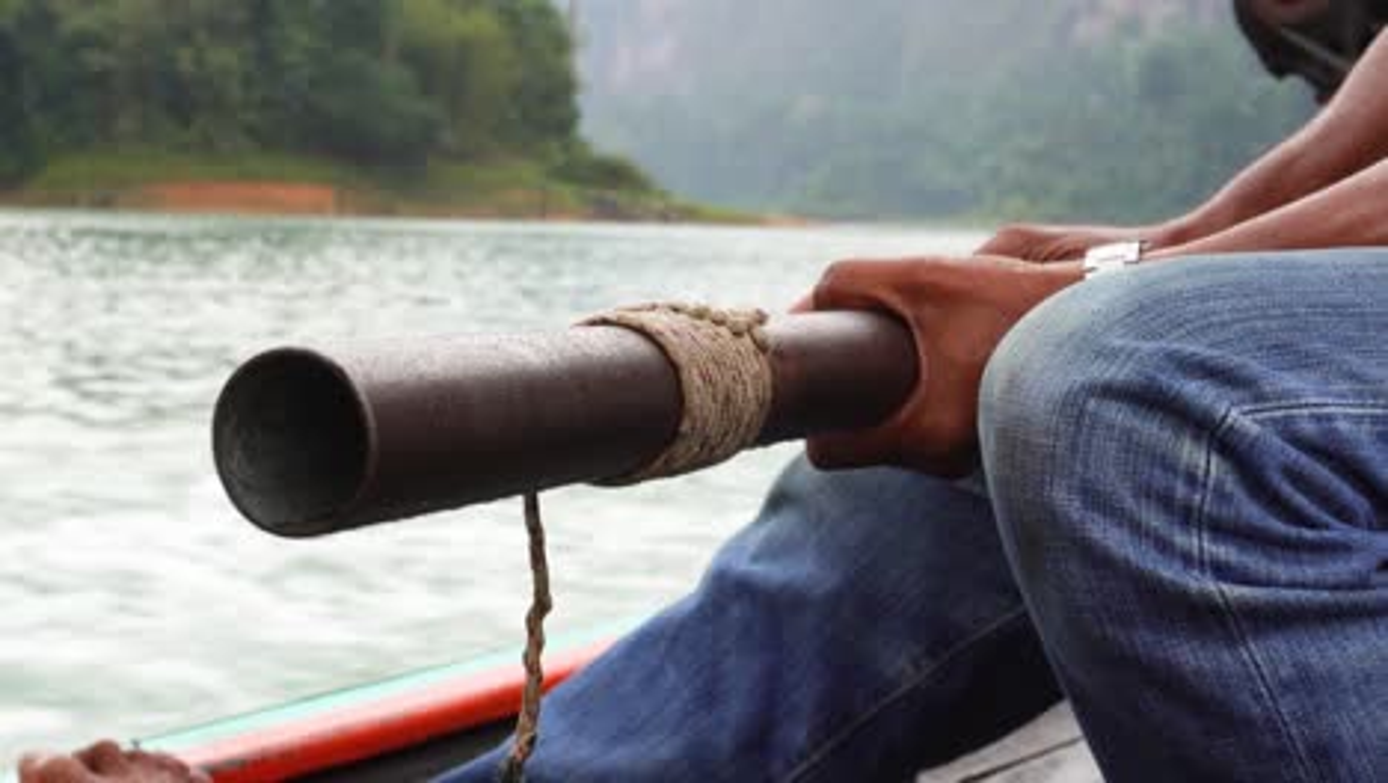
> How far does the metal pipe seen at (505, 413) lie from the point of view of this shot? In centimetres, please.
109 centimetres
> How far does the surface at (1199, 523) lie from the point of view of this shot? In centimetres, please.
120 centimetres
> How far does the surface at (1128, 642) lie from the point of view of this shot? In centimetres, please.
120 centimetres
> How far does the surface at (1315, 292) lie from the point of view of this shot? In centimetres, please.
127 centimetres
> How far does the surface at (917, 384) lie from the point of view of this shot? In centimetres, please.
131 centimetres
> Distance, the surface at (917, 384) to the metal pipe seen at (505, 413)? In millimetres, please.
287 millimetres
